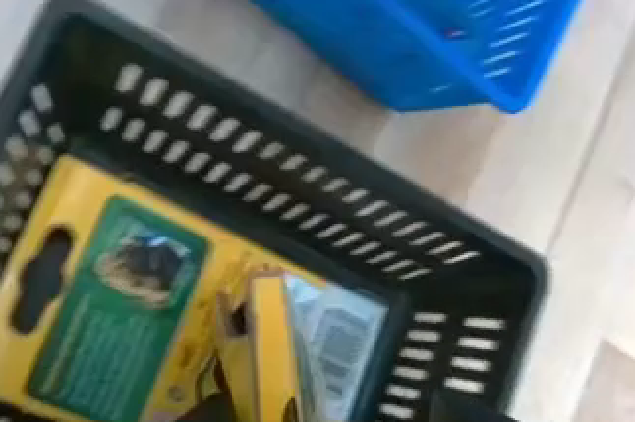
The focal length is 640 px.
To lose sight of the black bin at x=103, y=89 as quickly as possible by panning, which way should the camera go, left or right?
Right.
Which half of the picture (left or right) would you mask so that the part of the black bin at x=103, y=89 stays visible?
Right.
